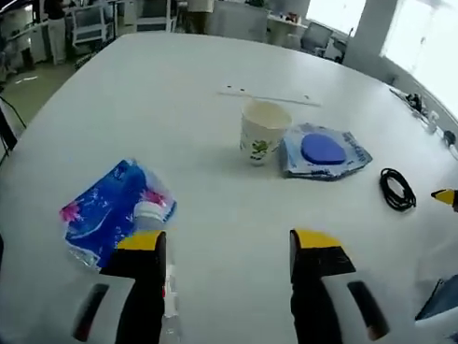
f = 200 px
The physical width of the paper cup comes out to 6 cm.
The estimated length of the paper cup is 9 cm.
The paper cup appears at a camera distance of 27 cm.
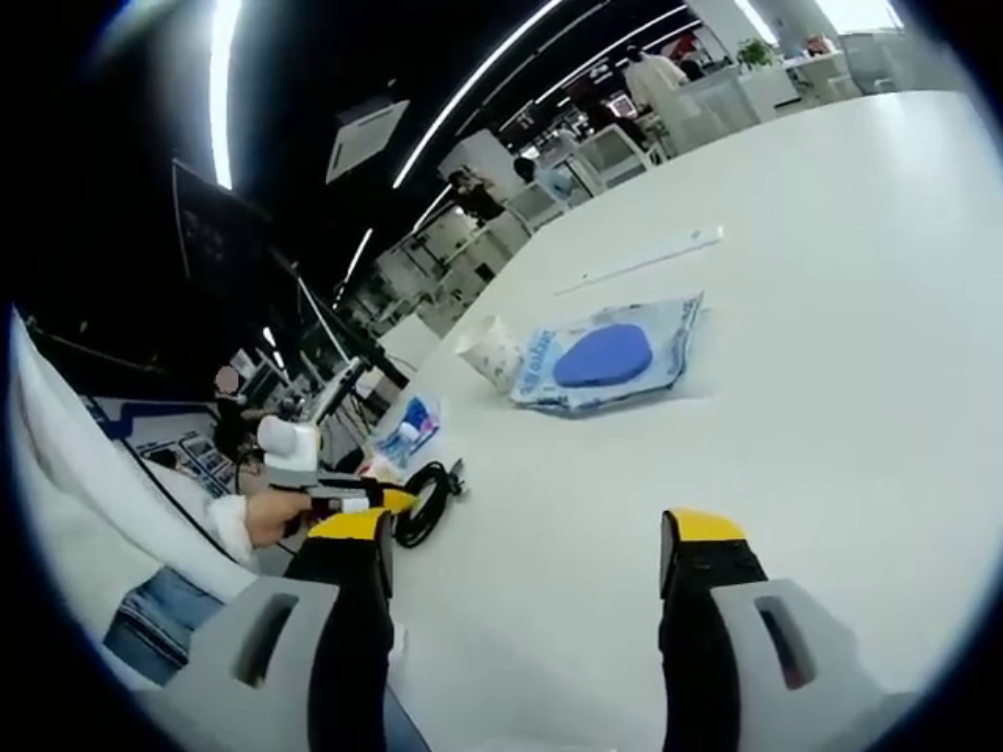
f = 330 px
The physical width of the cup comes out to 6 cm.
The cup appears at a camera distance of 38 cm.
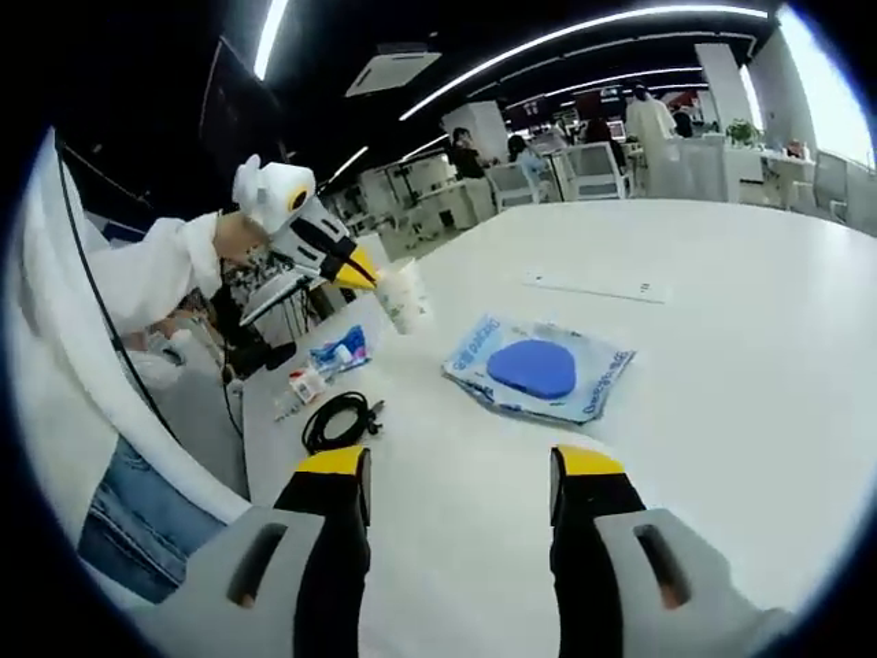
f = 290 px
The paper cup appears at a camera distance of 33 cm.
